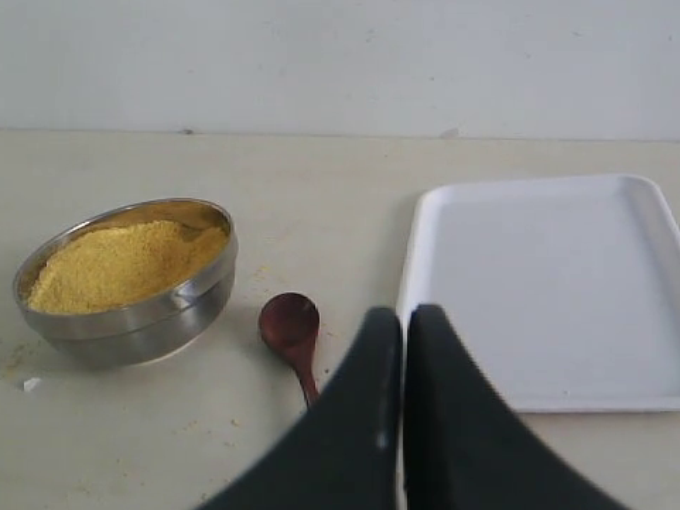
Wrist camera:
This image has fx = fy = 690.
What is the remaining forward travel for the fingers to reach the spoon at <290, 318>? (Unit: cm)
30
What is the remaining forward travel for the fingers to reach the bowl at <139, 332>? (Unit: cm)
26
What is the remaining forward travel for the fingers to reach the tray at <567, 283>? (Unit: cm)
32
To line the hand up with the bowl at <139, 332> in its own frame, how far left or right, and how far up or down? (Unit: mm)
158 to the left, then 166 down
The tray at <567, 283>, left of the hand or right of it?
right
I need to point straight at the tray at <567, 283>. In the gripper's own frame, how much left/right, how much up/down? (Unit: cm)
11 to the right, then 17 down
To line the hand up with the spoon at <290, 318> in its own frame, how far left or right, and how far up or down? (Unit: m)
0.07 to the left, then 0.18 down
